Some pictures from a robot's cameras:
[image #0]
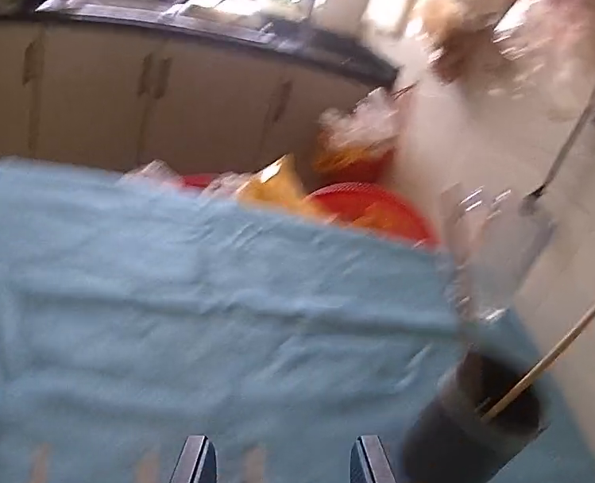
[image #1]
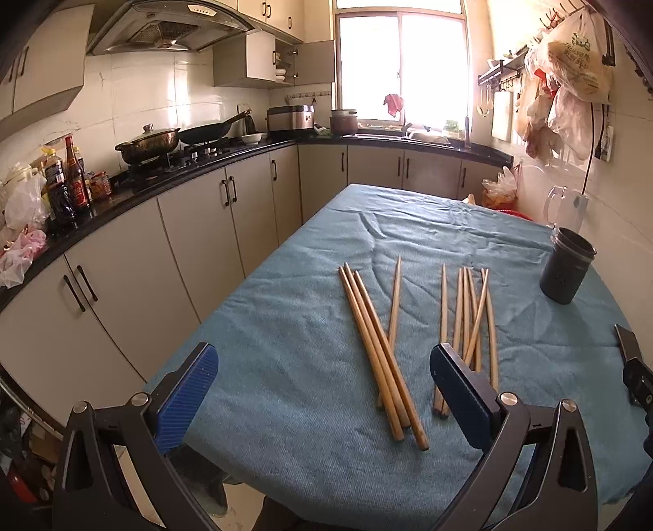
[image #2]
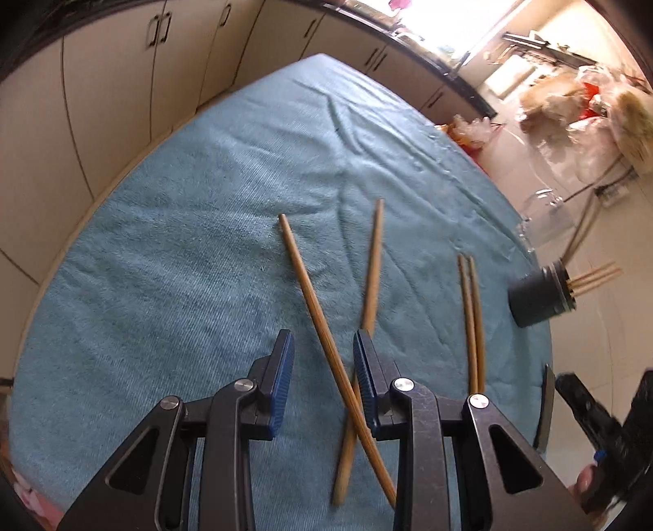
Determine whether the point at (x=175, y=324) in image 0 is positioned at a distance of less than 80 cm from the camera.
yes
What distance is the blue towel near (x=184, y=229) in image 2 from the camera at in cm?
13.1
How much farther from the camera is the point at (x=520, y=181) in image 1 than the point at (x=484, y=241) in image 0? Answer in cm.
44.5
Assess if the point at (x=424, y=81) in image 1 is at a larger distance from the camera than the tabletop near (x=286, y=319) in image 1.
yes
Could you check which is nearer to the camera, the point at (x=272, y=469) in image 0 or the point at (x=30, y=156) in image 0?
point at (x=272, y=469) in image 0
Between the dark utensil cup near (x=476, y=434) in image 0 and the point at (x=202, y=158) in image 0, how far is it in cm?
137.3
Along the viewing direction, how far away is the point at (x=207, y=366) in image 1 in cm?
9.8
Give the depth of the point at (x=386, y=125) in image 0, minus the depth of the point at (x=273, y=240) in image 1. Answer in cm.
-28.4
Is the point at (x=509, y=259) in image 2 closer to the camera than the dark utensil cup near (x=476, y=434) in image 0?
no
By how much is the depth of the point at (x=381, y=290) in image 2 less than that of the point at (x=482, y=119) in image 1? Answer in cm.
117.4
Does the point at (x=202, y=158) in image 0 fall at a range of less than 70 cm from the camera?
no
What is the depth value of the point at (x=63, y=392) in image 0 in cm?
30.6
